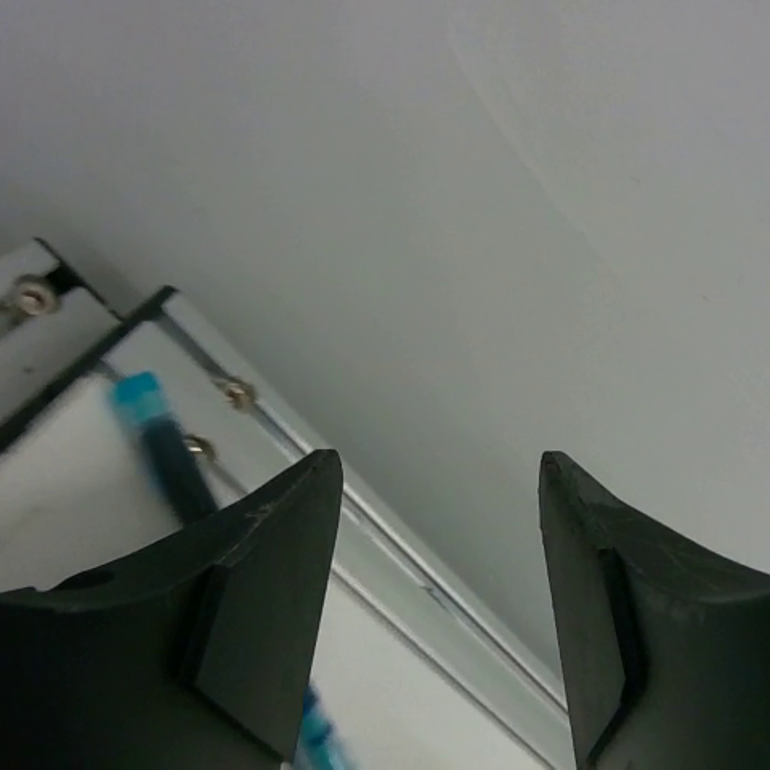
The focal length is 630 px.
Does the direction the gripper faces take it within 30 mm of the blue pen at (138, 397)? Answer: No.
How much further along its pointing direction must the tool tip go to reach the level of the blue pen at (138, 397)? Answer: 7 mm.
